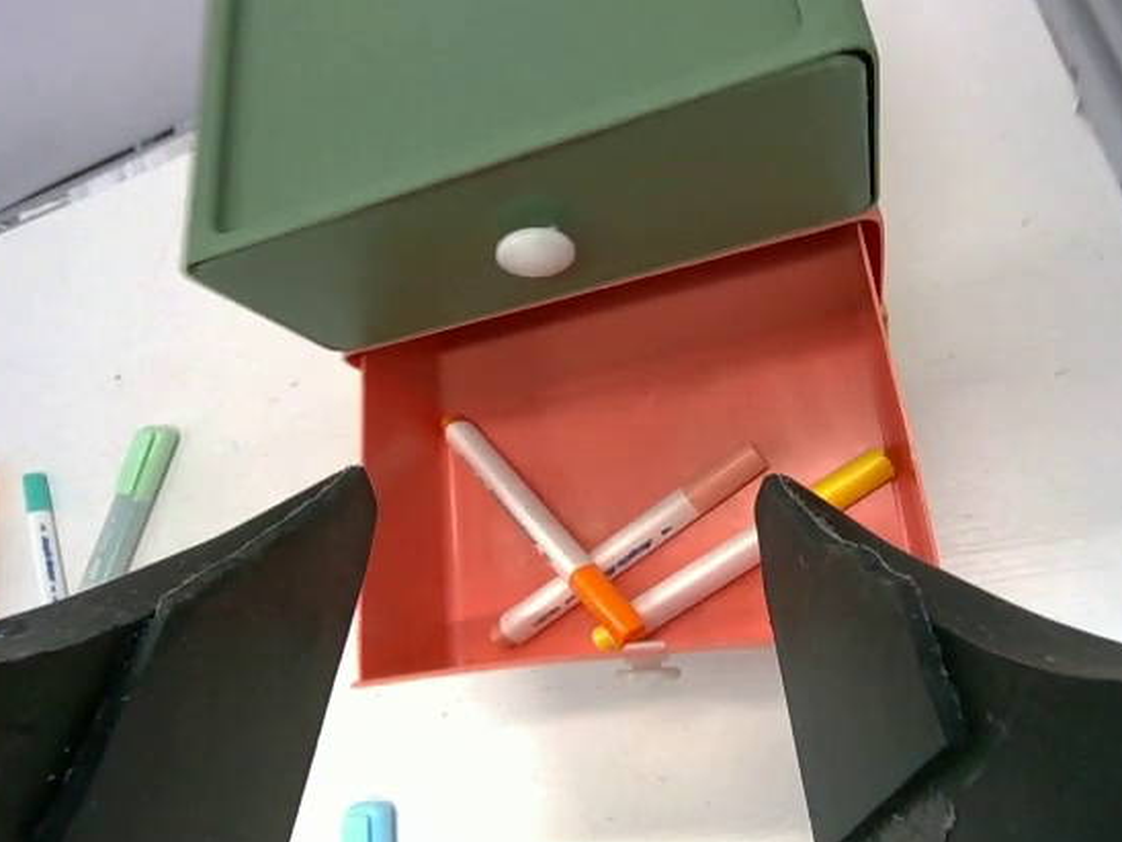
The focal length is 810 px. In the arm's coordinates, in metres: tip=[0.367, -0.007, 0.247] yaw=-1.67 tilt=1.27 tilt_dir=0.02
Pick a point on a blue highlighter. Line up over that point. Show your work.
Blue highlighter: pixel (371, 820)
Spot straight below the gripper: (733, 597)
Offset right in the picture ≈ -0.187 m
Offset up in the picture ≈ -0.089 m
Picture right, in the arm's axes = (cos(yaw), sin(yaw)) = (cos(-1.67), sin(-1.67)) = (-0.099, -0.995)
Picture up, in the arm's axes = (-sin(yaw), cos(yaw)) = (0.995, -0.099)
Move = offset right * picture right + offset up * picture up = -0.187 * (-0.099, -0.995) + (-0.089) * (0.995, -0.099) = (-0.070, 0.195) m
Goal = tip + move = (0.367, -0.007) + (-0.070, 0.195) = (0.297, 0.188) m
Length of the move = sqrt((-0.070)^2 + 0.195^2) = 0.207 m
Lined up before the move (within 0.02 m)? 0.207 >= 0.02, so no
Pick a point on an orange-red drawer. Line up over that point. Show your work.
Orange-red drawer: pixel (611, 392)
Spot straight below the gripper: (733, 597)
Offset right in the picture ≈ -0.043 m
Offset up in the picture ≈ 0.080 m
Picture right, in the arm's axes = (cos(yaw), sin(yaw)) = (cos(-1.67), sin(-1.67)) = (-0.099, -0.995)
Picture up, in the arm's axes = (-sin(yaw), cos(yaw)) = (0.995, -0.099)
Move = offset right * picture right + offset up * picture up = -0.043 * (-0.099, -0.995) + 0.080 * (0.995, -0.099) = (0.084, 0.035) m
Goal = tip + move = (0.367, -0.007) + (0.084, 0.035) = (0.451, 0.028) m
Length of the move = sqrt(0.084^2 + 0.035^2) = 0.091 m
Lined up before the move (within 0.02 m)? 0.091 >= 0.02, so no
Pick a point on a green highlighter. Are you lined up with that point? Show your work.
Green highlighter: pixel (152, 451)
Spot straight below the gripper: (733, 597)
Offset right in the picture ≈ -0.365 m
Offset up in the picture ≈ 0.105 m
Picture right, in the arm's axes = (cos(yaw), sin(yaw)) = (cos(-1.67), sin(-1.67)) = (-0.099, -0.995)
Picture up, in the arm's axes = (-sin(yaw), cos(yaw)) = (0.995, -0.099)
Move = offset right * picture right + offset up * picture up = -0.365 * (-0.099, -0.995) + 0.105 * (0.995, -0.099) = (0.141, 0.353) m
Goal = tip + move = (0.367, -0.007) + (0.141, 0.353) = (0.508, 0.346) m
Length of the move = sqrt(0.141^2 + 0.353^2) = 0.380 m
Lined up (within 0.02 m)? 0.380 >= 0.02, so no
